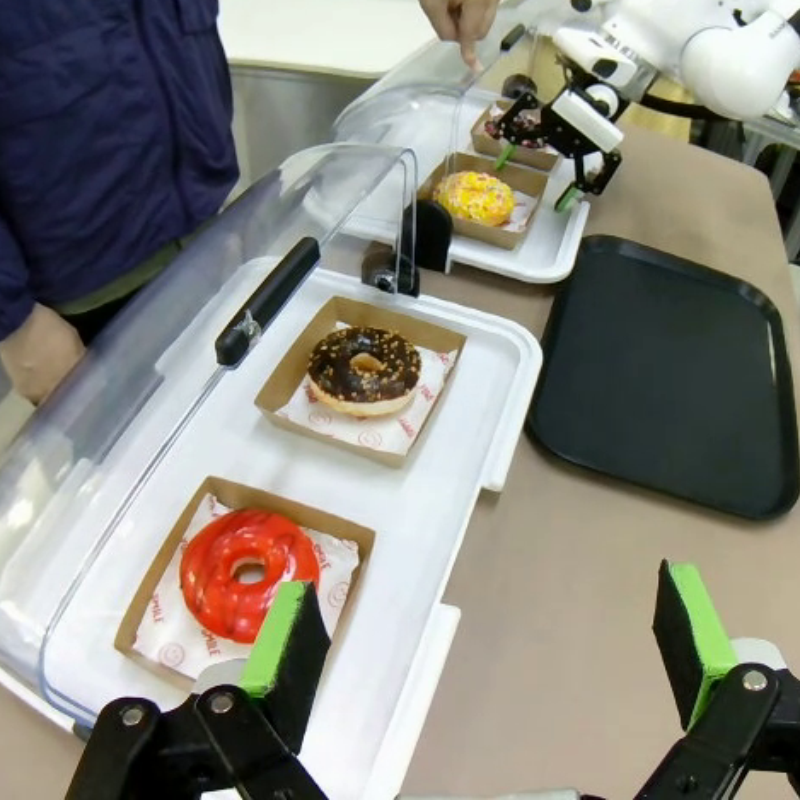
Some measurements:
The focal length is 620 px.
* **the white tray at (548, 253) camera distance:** 67.3 cm
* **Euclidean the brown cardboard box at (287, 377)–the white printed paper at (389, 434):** 9.7 cm
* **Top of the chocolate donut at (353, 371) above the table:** 3.5 cm
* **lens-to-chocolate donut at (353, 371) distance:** 49.9 cm
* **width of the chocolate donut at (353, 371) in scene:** 9.2 cm
